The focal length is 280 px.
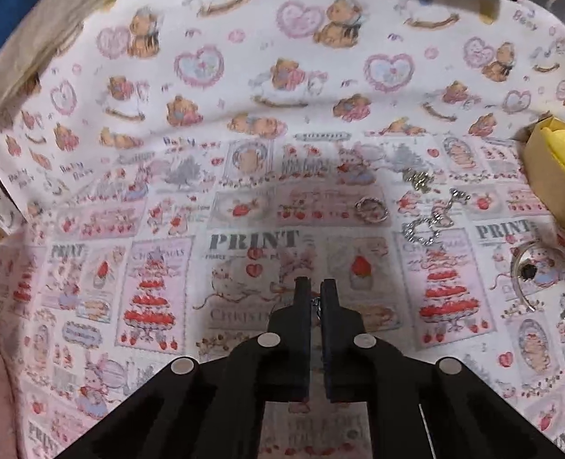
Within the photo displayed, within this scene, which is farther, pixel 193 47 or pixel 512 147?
pixel 512 147

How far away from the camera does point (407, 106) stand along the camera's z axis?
0.618 ft

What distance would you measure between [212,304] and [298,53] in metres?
0.161

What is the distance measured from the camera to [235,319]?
0.453 ft

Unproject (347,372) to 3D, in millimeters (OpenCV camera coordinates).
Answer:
(17, 41, 71)

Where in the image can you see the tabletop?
(87, 229)

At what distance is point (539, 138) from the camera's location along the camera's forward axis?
15.3 centimetres

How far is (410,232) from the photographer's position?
158mm

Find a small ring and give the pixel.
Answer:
(314, 302)

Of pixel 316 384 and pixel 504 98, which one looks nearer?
pixel 316 384

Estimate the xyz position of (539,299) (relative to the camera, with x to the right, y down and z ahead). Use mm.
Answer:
(165, 50, 118)

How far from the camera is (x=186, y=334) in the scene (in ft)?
0.448

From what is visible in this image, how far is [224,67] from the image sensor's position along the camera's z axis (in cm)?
16.1

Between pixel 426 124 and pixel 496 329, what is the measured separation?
173 millimetres

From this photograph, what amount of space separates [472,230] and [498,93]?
0.124 metres

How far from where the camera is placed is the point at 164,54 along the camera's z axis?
15.0 cm

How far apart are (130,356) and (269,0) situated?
0.734 ft

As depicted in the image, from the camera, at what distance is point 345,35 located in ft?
0.461

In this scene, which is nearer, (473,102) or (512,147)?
(473,102)
